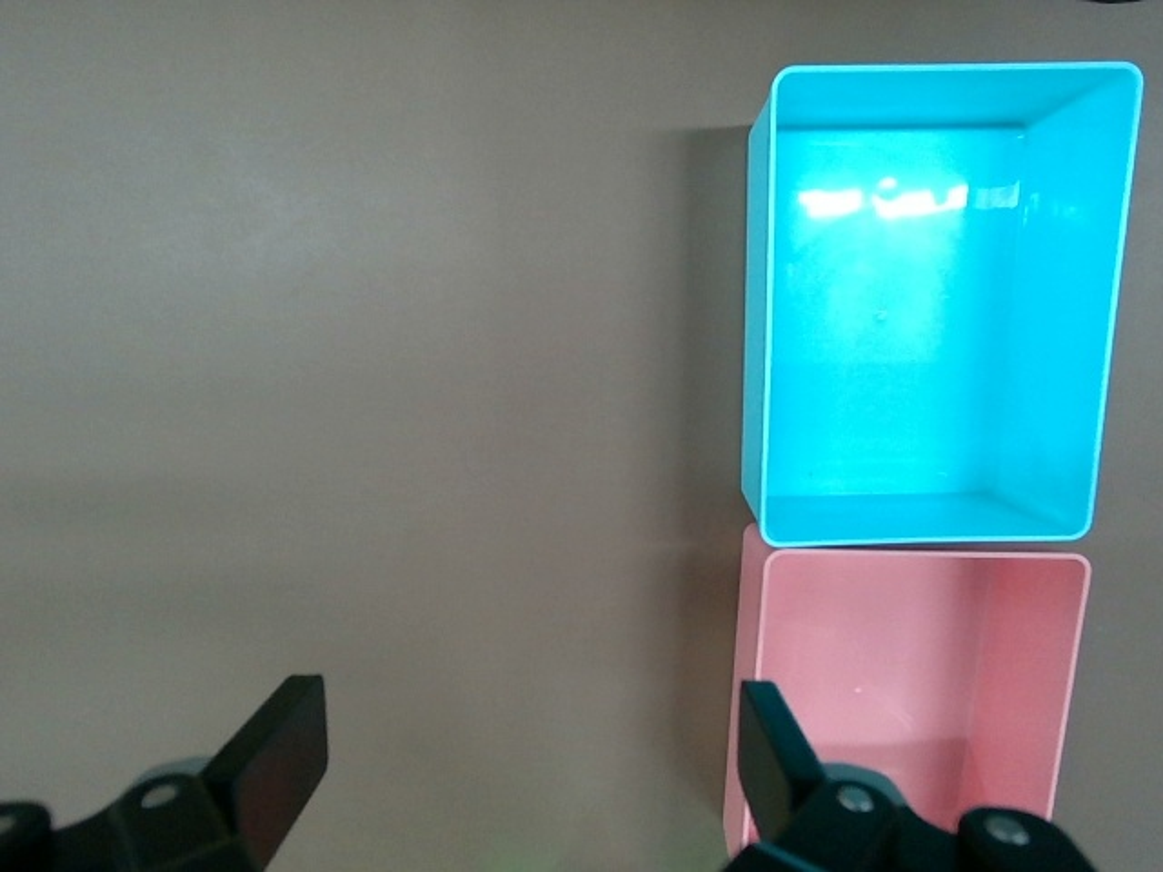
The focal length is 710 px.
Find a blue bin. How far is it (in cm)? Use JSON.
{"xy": [938, 208], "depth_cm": 55.2}
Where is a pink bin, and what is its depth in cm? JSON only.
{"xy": [922, 663], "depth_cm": 61.9}
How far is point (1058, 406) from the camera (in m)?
0.516
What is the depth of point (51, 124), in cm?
53.5
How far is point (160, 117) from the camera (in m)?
0.535
